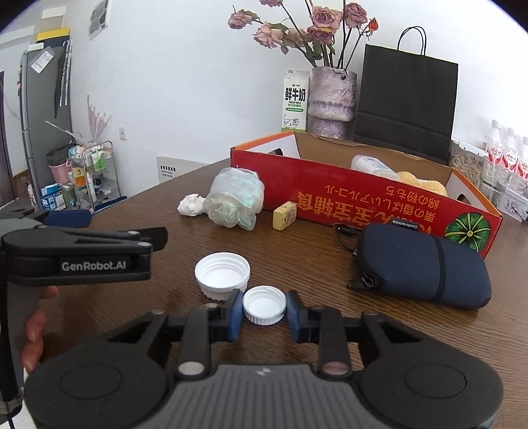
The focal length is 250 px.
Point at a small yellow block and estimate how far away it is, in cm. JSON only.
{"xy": [284, 215], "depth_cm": 25.6}
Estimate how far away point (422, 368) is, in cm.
4.9
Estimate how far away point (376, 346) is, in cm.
6.6
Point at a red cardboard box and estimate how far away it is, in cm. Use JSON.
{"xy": [303, 169], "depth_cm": 24.8}
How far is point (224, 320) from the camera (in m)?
0.097
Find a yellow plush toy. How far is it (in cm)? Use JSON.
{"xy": [408, 178], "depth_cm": 29.8}
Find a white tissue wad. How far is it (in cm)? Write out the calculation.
Location: (191, 206)
Opposite edges: (190, 216), (191, 194)
Span in the image = √((191 − 190)² + (216 − 194)²) = 22 px
Real span ≈ 2.6 cm
Depth = focal length × real span / span in the image = 250 × 2.6 / 22 = 29.5 cm
